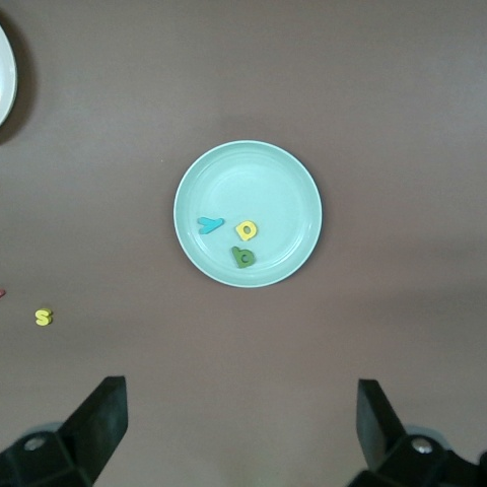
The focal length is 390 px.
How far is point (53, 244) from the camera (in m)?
0.569
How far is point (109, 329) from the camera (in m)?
0.593
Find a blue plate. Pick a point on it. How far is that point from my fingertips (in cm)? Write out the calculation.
Where the fingertips would meet: at (245, 388), depth: about 16.4 cm
Blue plate: at (242, 182), depth: about 53.6 cm
Forward = object depth - fingertip depth = 53.6 - 16.4 = 37.2 cm
Right of the fingertips: about -2.8 cm
Down from the fingertips: about -14.6 cm
Straight-line distance = sqrt(forward^2 + right^2 + down^2) = sqrt(37.2^2 + (-2.8)^2 + (-14.6)^2) = 40.1 cm
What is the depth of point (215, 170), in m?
0.530
